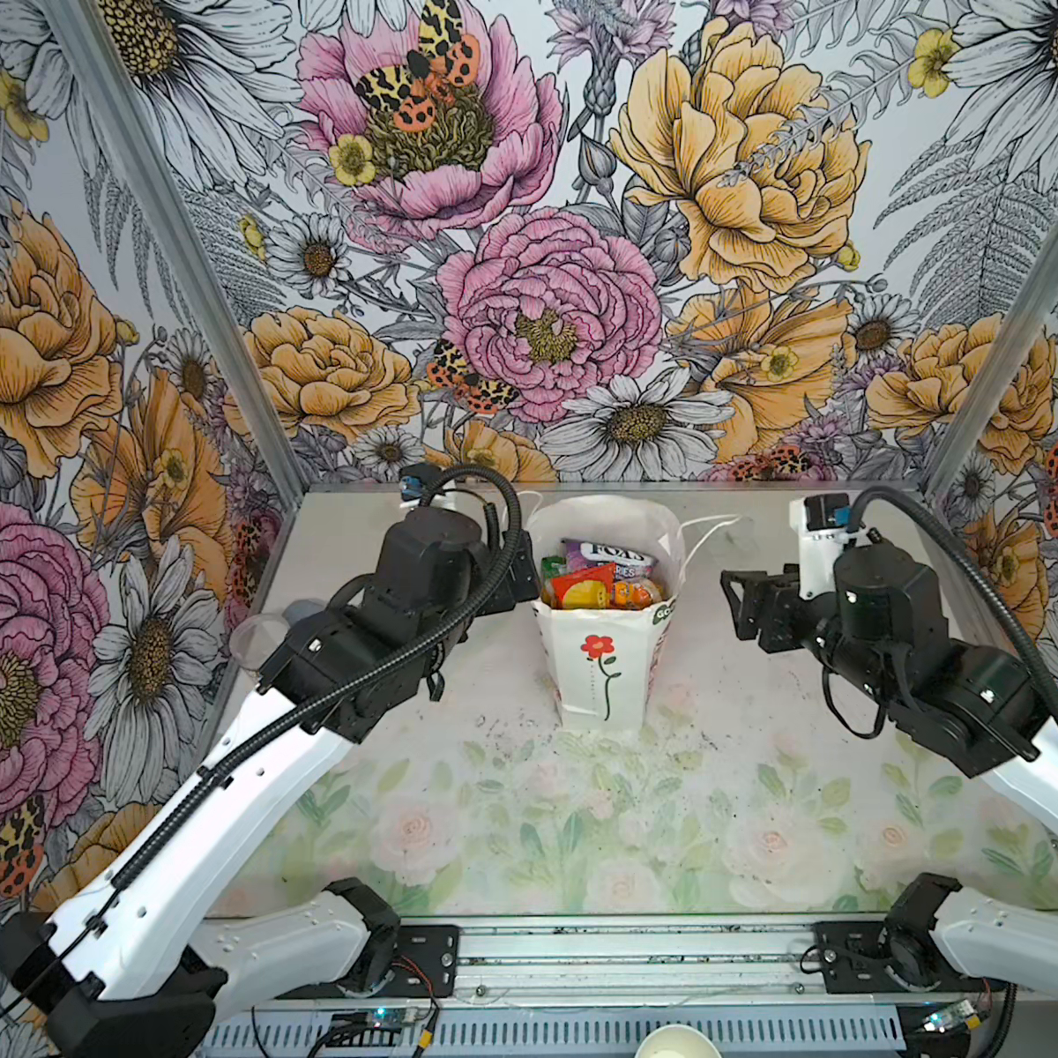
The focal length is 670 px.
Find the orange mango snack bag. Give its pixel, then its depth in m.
(626, 594), 0.826 m
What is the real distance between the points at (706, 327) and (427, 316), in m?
0.423
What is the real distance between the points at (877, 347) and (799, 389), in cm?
13.2
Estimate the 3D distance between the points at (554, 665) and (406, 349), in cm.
56.3
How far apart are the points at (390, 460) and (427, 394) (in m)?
0.176
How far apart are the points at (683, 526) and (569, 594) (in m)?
0.164
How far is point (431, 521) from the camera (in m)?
0.487
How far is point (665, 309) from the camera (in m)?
1.007
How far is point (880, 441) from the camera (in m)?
1.214
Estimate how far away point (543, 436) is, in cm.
118.3
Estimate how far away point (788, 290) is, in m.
0.988
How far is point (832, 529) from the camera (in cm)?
57.7
